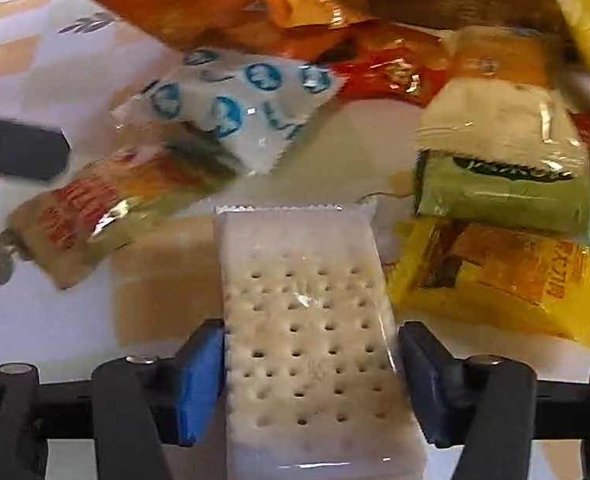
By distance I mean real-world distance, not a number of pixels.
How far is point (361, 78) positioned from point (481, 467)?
0.223m

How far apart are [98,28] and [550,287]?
1.070ft

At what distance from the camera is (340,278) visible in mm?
152

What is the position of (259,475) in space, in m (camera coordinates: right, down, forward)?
(-0.007, 0.049, 0.115)

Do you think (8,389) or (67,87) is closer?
(8,389)

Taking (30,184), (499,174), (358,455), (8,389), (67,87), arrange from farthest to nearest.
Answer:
(67,87) → (30,184) → (499,174) → (358,455) → (8,389)

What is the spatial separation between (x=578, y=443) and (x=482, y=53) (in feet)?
0.479

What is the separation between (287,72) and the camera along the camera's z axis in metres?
0.240

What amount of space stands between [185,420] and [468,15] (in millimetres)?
275

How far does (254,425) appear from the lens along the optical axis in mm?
123

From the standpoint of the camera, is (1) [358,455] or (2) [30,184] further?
(2) [30,184]

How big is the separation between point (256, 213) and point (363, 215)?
0.032m

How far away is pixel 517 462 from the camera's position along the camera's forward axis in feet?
0.214

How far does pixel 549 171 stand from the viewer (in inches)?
7.05

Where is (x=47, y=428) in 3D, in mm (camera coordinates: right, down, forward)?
(-40, 31, 85)

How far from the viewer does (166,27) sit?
0.844 ft

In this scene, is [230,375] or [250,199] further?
[250,199]

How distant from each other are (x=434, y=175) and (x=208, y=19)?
0.125 metres

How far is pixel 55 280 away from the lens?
207 mm

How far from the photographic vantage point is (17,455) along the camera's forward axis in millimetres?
67

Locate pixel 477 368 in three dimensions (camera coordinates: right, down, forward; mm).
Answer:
(32, 23, 97)

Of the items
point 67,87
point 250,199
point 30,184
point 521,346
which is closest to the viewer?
point 521,346

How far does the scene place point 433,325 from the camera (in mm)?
177
